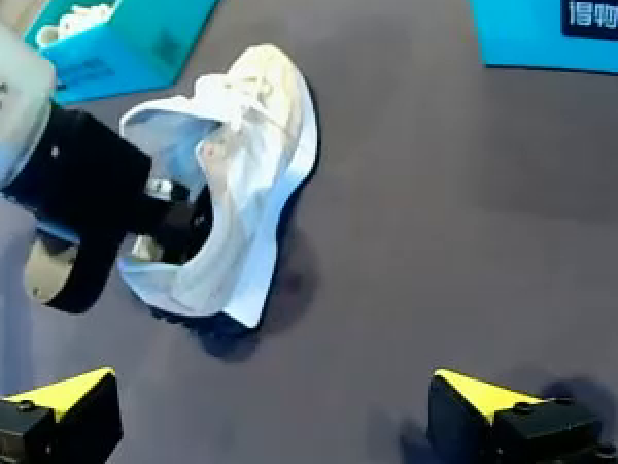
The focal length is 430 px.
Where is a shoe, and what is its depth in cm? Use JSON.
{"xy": [244, 178], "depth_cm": 34.2}
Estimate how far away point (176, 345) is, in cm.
40.3
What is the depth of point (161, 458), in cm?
35.9
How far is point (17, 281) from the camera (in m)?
0.602
